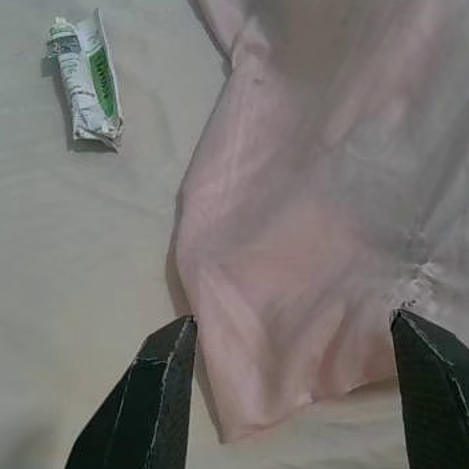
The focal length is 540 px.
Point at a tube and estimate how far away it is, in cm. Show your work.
Pixel: (89, 77)
Endpoints: (64, 90), (116, 76)
Size in the image = √((116 - 64)² + (90 - 76)²) = 54 px
Real size ≈ 3.8 cm
Distance from the camera = focal length × real size / size in the image = 540 × 3.8 / 54 = 38.0 cm
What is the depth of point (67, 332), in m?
0.293
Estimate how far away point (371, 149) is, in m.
0.266
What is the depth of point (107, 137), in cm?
36.1
